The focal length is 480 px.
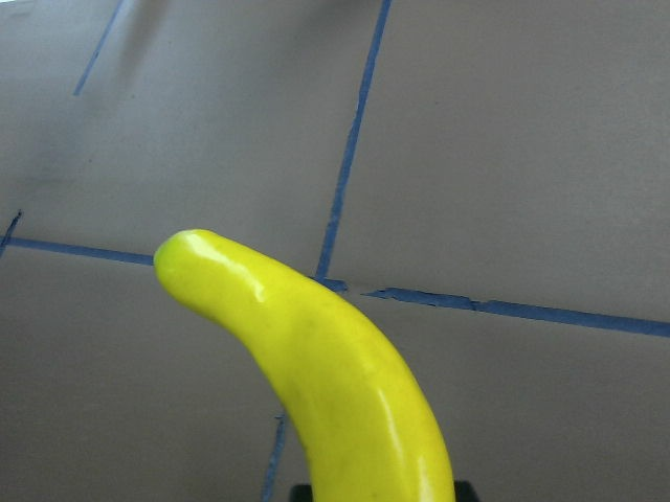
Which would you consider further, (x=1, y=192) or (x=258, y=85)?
(x=1, y=192)

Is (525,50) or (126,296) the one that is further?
(126,296)

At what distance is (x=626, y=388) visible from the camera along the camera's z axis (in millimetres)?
313

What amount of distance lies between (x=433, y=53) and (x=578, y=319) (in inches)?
11.08

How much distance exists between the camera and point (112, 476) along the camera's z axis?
40.3cm

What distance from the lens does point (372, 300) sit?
0.391 metres

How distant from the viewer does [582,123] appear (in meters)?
0.393

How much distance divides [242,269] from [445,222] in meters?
0.260

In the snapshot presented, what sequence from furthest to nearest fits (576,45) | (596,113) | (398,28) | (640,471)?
(398,28)
(576,45)
(596,113)
(640,471)

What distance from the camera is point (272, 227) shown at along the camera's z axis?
1.473 ft

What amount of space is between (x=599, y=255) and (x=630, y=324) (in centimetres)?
5.3

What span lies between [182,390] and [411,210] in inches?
9.78

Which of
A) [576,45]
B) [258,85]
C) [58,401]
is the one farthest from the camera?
[258,85]

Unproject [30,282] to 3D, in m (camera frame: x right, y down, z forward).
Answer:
(-0.329, 0.036, 0.521)

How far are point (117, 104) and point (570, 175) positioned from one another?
0.512 m

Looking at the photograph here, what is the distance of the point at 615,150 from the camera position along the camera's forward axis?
376 mm

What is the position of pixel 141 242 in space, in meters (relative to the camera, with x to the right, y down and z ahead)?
(-0.198, -0.007, 0.493)

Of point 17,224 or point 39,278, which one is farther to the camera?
point 17,224

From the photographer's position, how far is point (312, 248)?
427 millimetres

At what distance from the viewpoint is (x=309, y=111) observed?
1.606 feet

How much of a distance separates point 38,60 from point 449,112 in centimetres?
60.2

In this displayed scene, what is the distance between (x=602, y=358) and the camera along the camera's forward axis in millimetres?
324

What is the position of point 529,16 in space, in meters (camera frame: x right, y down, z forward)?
(0.180, -0.218, 0.450)
